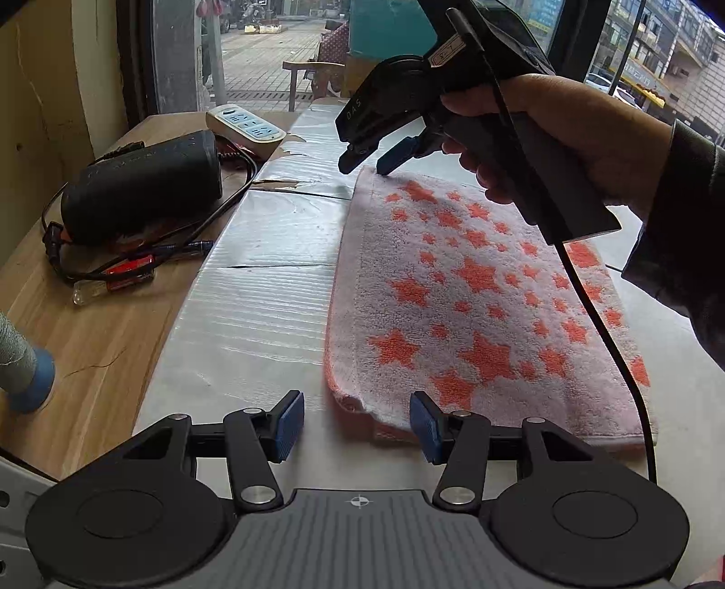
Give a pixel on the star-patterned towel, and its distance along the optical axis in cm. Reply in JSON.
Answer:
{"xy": [476, 308], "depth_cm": 21.9}

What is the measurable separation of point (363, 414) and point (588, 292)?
0.753 feet

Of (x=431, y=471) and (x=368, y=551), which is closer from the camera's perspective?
(x=368, y=551)

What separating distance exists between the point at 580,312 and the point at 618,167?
15.0 cm

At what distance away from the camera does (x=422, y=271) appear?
231 millimetres

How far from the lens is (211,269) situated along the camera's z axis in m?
0.218

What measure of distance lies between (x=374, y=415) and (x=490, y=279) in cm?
14.1

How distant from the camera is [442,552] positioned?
0.146 feet

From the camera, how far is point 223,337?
0.189 metres

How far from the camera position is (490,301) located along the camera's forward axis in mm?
225

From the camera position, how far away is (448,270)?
236 millimetres

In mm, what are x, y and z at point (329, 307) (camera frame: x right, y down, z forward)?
(-17, -5, 207)

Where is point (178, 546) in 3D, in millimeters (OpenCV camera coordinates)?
(-30, 39, 41)

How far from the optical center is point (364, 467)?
0.511ft

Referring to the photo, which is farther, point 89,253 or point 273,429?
point 89,253

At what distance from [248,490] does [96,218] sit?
308 millimetres

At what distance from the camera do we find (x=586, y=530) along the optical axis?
0.137 ft

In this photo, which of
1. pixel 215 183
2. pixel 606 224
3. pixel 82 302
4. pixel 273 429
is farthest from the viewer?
pixel 215 183
